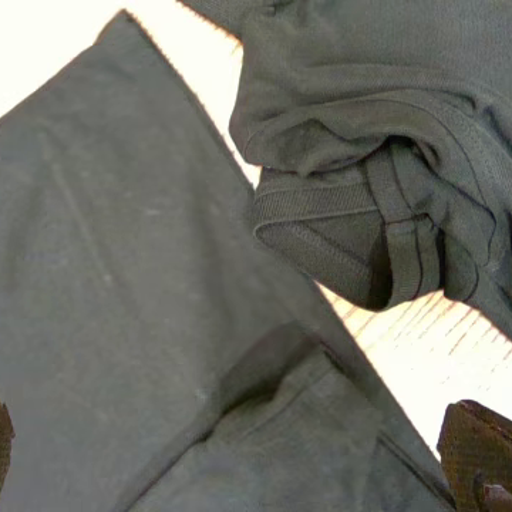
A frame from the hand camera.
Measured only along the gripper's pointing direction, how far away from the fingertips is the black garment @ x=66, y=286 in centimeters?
15.5 centimetres

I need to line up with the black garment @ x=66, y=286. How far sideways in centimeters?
left by 9.0 centimetres

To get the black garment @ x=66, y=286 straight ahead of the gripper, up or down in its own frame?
down

